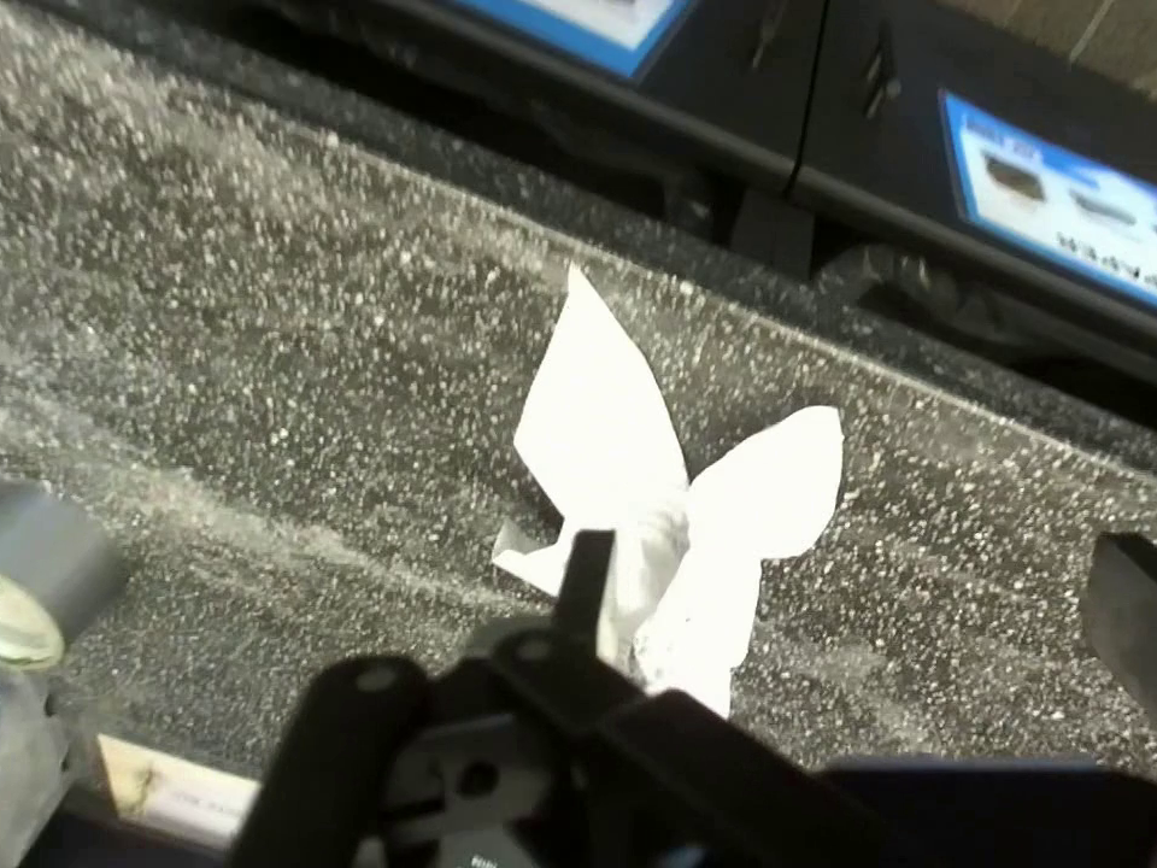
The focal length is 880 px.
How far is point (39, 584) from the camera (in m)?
0.410
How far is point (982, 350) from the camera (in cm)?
51.1
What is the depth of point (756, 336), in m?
0.311
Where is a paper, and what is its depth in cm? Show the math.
Location: (699, 528)
Edges: (517, 428), (766, 559)
Span in the image = sqrt((766 - 517)**2 + (559 - 428)**2) = 281 px
Real span ~ 10.6 cm
Depth = focal length * real span / span in the image = 880 * 10.6 / 281 = 33.2 cm
